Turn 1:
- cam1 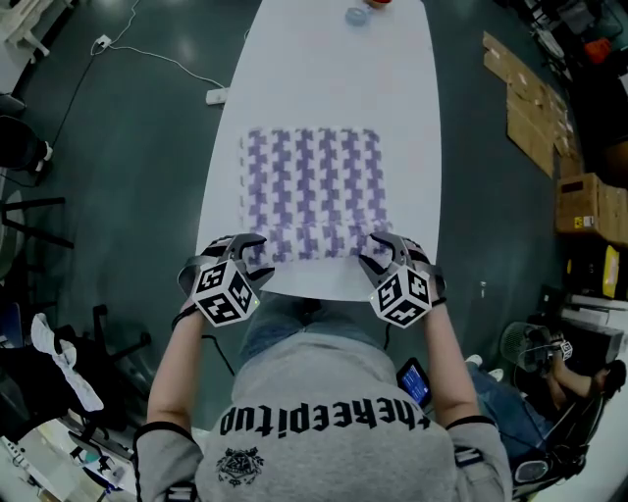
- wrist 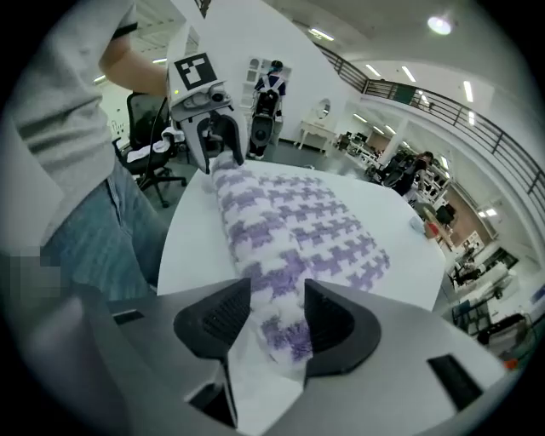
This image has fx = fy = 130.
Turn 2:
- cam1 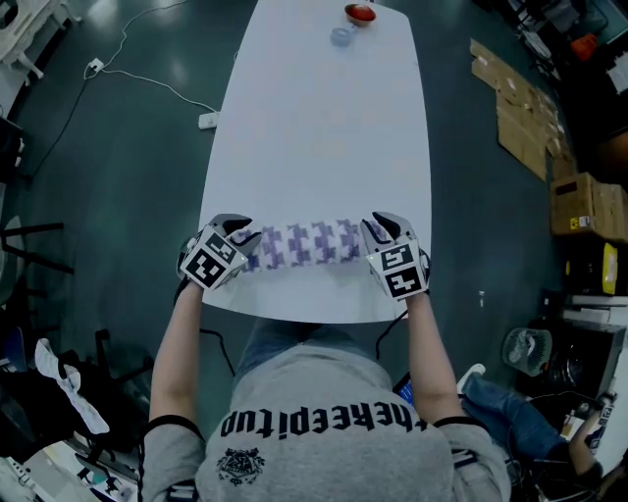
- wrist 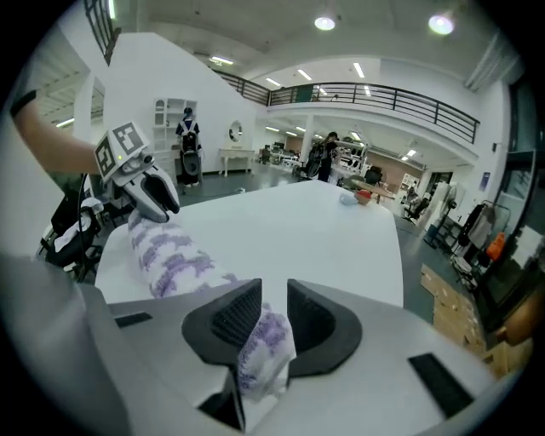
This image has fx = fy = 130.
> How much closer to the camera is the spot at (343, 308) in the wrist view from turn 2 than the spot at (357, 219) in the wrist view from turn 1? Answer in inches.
9.3 in
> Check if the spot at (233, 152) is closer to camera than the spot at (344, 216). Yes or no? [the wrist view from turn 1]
Yes
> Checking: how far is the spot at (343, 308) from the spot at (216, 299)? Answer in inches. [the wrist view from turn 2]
3.1 in
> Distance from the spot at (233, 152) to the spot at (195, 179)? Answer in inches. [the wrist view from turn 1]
4.8 in
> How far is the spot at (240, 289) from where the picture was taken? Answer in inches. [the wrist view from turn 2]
3.6 in
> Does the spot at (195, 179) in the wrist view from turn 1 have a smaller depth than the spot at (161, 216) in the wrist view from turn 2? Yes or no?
No
